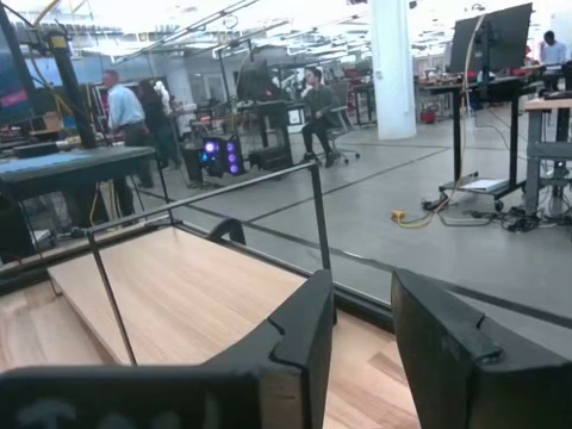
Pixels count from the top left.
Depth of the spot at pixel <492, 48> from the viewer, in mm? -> Approximately 2573 millimeters.
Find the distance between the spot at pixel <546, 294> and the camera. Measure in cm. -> Approximately 184.6 centimeters.
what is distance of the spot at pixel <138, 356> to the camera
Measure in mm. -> Approximately 355 millimeters.
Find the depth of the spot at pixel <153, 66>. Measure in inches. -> Approximately 194.1 inches.
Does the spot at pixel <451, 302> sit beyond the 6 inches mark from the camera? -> No.
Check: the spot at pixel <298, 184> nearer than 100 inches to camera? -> No.
